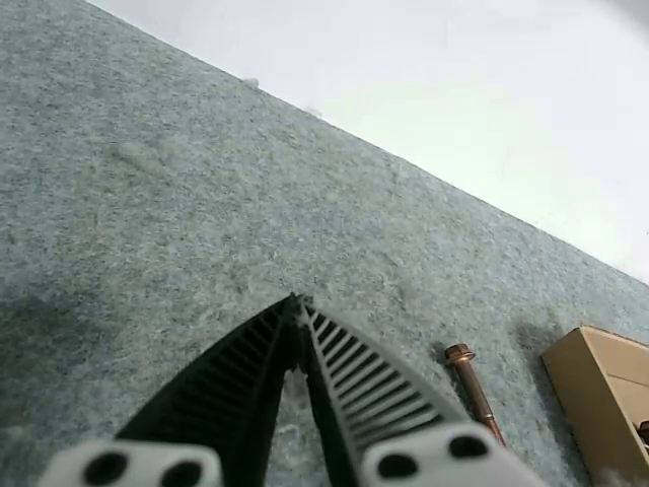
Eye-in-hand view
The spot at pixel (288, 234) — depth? 12 inches
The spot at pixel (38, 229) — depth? 9 inches
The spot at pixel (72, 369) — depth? 7 inches
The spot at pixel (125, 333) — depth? 8 inches
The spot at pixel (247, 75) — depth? 16 inches
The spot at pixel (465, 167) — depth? 18 inches
